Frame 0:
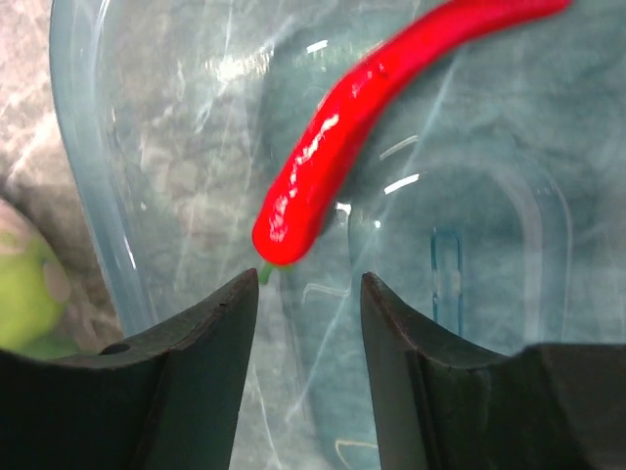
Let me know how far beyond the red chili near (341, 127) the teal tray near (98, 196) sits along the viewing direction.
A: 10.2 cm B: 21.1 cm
A

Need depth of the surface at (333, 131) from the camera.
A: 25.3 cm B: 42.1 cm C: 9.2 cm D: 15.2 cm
D

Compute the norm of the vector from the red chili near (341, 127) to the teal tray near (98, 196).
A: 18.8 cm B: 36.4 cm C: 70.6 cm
A

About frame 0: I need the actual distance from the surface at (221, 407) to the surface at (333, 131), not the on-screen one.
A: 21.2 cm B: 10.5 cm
B

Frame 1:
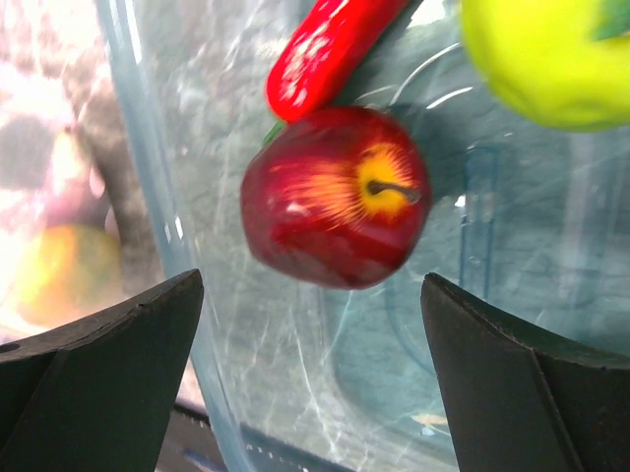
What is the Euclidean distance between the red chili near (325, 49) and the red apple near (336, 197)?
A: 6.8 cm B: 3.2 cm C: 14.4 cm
A

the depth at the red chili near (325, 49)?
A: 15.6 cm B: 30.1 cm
A

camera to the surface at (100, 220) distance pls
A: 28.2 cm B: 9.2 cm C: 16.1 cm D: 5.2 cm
A

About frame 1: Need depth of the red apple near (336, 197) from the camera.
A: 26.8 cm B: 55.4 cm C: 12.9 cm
C

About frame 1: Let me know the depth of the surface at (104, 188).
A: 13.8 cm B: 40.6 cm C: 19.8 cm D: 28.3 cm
D

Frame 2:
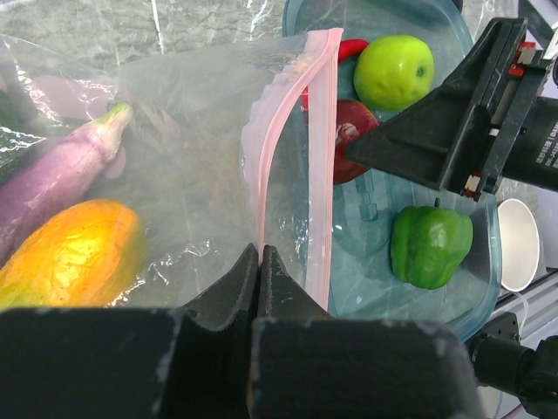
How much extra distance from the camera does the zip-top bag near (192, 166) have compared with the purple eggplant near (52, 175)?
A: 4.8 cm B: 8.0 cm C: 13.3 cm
B

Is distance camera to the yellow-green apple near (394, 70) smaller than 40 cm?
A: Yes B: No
A

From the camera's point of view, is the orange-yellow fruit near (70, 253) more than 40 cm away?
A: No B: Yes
A

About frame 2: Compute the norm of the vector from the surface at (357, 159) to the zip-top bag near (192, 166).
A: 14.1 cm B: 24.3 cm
A

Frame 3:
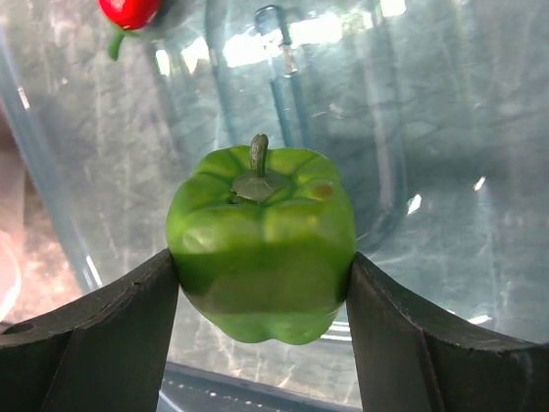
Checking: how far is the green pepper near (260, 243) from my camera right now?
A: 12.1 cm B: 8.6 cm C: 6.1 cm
A

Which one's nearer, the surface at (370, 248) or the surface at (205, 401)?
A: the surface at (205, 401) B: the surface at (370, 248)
B

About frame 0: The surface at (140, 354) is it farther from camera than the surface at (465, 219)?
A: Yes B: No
B

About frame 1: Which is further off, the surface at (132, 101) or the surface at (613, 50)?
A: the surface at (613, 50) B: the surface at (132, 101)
B

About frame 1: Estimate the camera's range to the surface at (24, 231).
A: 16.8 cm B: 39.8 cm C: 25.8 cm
C

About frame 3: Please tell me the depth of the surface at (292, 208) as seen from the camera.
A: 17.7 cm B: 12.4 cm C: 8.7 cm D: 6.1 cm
B

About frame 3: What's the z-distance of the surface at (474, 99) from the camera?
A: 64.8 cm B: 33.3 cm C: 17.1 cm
C

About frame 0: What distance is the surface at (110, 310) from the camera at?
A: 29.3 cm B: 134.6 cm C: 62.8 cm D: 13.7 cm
A

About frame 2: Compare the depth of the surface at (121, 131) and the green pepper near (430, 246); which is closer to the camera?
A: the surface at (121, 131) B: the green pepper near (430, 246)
A

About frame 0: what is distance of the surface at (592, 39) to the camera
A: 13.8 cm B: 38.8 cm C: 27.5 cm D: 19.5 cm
A

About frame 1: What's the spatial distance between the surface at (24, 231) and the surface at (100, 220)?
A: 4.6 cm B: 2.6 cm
A

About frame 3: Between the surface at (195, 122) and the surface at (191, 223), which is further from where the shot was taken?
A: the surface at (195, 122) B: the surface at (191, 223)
A

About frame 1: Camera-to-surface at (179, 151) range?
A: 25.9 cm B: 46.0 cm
A

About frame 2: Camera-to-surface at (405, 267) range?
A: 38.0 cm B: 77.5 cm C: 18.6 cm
A

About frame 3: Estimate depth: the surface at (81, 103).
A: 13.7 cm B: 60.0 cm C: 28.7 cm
C

